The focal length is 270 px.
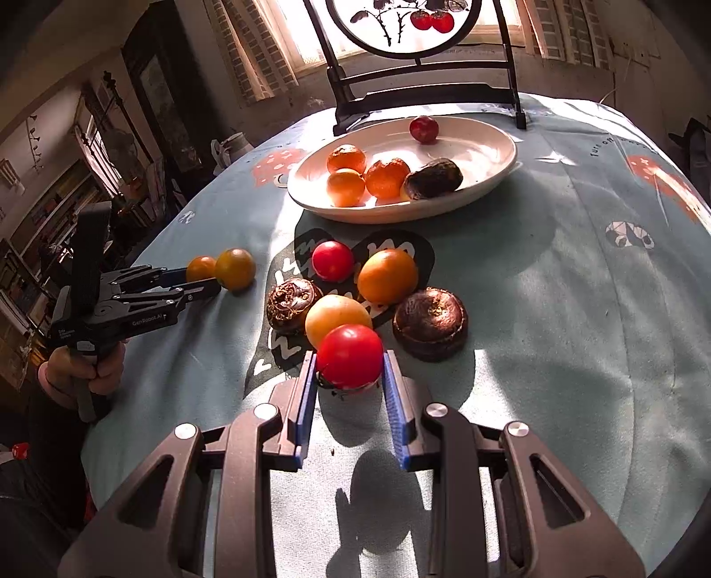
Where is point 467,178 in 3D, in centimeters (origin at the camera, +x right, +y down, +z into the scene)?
(11.5, -11.2, 24.2)

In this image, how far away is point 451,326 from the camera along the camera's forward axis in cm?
13.6

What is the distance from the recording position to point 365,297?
17.4cm

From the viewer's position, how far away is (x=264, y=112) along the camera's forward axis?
47.25 inches

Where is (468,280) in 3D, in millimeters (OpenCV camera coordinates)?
(78, -7, 172)

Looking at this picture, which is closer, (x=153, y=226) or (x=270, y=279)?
(x=270, y=279)

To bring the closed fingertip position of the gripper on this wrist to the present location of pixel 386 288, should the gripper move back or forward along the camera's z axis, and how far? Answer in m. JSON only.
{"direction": "forward", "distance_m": 0.034}

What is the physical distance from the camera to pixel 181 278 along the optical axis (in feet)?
0.847

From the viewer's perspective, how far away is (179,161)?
1.451 m

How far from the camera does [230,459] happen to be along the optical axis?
0.054 meters

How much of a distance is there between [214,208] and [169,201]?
1.724 m

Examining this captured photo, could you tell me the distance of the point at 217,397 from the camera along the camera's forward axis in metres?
0.170

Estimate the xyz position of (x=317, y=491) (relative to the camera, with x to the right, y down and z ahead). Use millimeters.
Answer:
(-18, 104, 112)

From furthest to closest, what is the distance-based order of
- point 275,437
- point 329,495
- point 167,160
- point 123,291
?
point 167,160, point 123,291, point 329,495, point 275,437

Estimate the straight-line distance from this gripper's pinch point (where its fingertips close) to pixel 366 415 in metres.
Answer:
0.033

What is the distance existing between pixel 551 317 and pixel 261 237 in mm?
282

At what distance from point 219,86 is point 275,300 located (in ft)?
5.488

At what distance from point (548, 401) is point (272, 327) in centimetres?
17.7

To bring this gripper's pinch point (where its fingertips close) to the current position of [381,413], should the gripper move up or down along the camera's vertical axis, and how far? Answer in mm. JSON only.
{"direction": "down", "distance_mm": 30}

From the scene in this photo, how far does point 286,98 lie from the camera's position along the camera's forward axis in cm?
110.3

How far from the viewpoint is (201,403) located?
6.69 inches

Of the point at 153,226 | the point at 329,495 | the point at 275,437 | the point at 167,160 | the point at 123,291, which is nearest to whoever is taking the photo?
the point at 275,437

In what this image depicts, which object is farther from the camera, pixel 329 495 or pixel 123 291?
pixel 123 291

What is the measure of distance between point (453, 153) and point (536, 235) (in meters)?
0.168

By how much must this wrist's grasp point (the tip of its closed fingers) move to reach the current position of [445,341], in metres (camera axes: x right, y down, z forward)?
(0.047, -0.010, 0.005)

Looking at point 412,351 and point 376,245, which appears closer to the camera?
point 412,351

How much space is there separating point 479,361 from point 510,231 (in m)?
0.115
